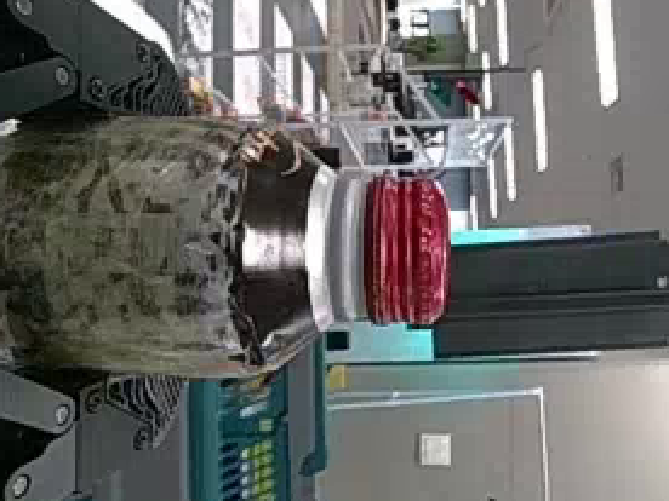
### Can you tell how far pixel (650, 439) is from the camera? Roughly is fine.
Around 201 cm.

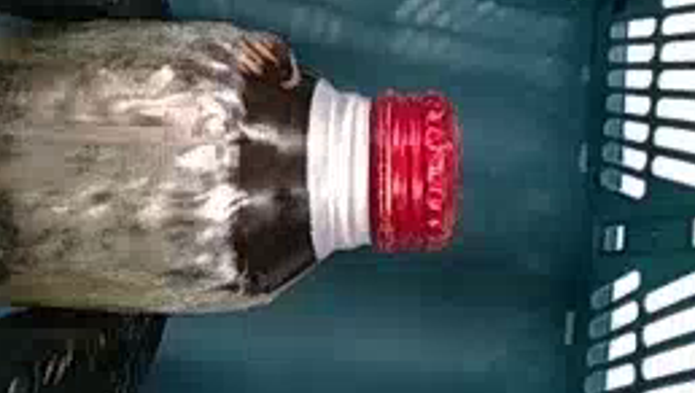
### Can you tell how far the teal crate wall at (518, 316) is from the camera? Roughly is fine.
Around 30 cm.

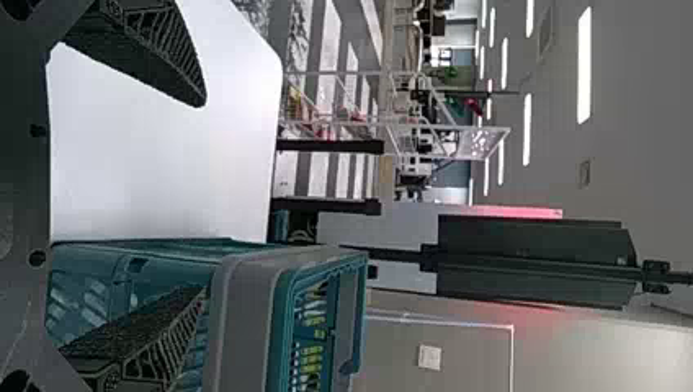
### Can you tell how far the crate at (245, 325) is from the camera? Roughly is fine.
Around 25 cm.

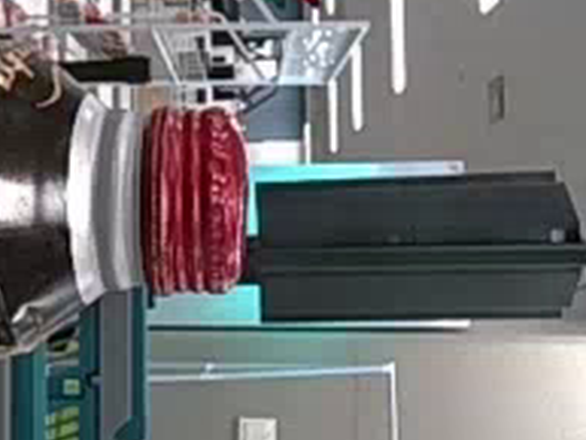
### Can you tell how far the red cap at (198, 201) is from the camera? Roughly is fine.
Around 13 cm.

